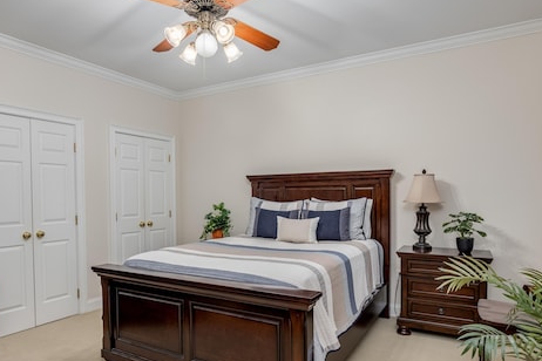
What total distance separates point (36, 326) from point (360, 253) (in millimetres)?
3186

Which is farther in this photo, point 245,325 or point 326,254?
point 326,254

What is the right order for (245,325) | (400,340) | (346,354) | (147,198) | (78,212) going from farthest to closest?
(147,198)
(78,212)
(400,340)
(346,354)
(245,325)

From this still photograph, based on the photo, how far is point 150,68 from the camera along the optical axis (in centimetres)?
436

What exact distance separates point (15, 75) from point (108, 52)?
0.88 m

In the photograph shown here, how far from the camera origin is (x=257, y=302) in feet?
6.77

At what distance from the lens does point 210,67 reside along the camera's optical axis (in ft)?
14.5

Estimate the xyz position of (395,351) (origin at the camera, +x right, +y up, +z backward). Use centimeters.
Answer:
(102, -140, -304)

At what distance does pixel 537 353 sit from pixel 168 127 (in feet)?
15.5

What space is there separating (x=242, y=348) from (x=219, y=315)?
23 centimetres

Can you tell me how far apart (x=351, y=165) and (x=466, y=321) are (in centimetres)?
188

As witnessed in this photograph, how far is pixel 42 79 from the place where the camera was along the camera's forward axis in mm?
3750

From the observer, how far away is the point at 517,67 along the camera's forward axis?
357 cm

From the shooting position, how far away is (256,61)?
4244mm

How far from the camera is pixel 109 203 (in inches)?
170

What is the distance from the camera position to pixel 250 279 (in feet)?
7.39

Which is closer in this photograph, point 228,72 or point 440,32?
point 440,32

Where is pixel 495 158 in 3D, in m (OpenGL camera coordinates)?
(2.07, 0.19, -3.61)

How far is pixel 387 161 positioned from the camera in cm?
407

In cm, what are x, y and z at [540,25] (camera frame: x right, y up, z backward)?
(231, 133, -346)

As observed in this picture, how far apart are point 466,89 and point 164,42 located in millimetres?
2815

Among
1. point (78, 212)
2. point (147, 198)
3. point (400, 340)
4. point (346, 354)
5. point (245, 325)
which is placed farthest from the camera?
point (147, 198)

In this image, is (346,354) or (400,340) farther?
(400,340)
